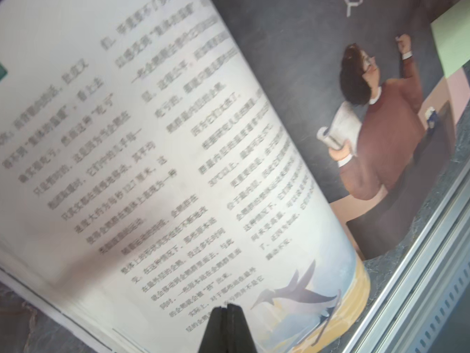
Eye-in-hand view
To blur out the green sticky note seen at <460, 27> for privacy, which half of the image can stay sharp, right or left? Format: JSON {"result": "left"}
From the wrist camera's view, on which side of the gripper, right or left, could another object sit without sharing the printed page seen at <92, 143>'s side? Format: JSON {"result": "right"}
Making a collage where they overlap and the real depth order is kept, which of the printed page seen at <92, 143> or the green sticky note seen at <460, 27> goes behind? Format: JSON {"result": "the green sticky note"}
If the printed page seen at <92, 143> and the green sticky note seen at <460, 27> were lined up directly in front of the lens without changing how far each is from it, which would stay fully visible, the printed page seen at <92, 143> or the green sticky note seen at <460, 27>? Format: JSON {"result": "the printed page"}
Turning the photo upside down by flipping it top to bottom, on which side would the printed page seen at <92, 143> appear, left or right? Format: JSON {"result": "left"}
